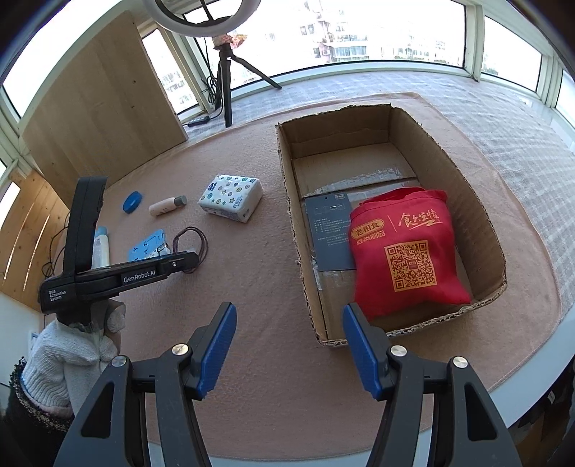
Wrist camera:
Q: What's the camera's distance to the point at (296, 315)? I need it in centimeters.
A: 20.6 centimeters
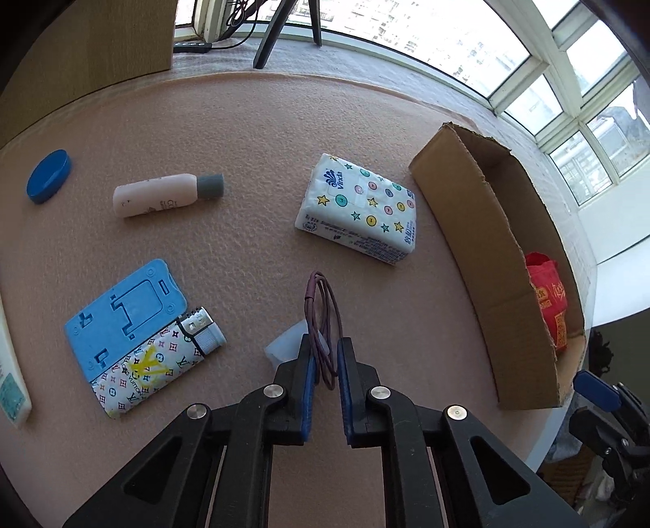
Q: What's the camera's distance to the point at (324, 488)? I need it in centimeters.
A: 10.6 centimeters
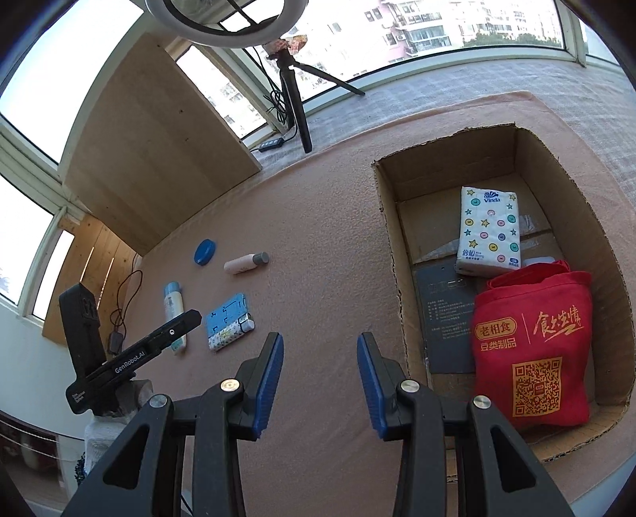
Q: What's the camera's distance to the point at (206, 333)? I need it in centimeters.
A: 33.4 centimeters
